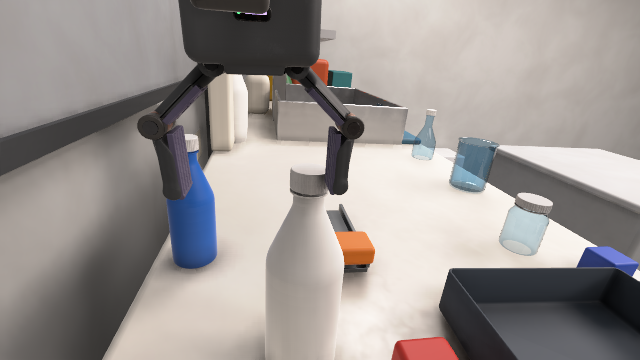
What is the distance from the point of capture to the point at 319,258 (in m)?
0.242

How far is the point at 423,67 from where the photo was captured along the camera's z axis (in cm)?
272.7

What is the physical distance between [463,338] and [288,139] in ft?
2.855

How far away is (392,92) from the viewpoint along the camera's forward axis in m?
2.766

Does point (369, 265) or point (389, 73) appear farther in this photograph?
point (389, 73)

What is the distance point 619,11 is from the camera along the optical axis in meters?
2.830

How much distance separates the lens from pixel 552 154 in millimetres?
1532

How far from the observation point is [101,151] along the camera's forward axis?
3.046 feet

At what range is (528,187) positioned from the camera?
4.630ft

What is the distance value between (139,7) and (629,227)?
181.6 cm

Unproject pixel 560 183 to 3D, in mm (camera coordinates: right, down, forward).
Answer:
(992, 14, 1259)

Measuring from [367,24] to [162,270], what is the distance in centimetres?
260.0

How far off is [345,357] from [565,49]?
3723mm

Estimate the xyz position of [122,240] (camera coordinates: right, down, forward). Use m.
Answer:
(-0.695, 0.213, 1.075)

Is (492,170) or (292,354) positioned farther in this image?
(492,170)

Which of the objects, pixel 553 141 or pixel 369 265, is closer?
pixel 369 265

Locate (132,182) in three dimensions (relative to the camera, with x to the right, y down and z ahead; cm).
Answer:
(-70.7, 0.9, 115.1)

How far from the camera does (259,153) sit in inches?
36.67

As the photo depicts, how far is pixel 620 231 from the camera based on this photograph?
1046 millimetres

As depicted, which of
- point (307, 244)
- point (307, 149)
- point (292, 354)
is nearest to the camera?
point (307, 244)

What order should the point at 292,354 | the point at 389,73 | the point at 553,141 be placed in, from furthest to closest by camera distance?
the point at 553,141 → the point at 389,73 → the point at 292,354

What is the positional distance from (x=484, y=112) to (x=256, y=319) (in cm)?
324.0

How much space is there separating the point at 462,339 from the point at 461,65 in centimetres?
295.4
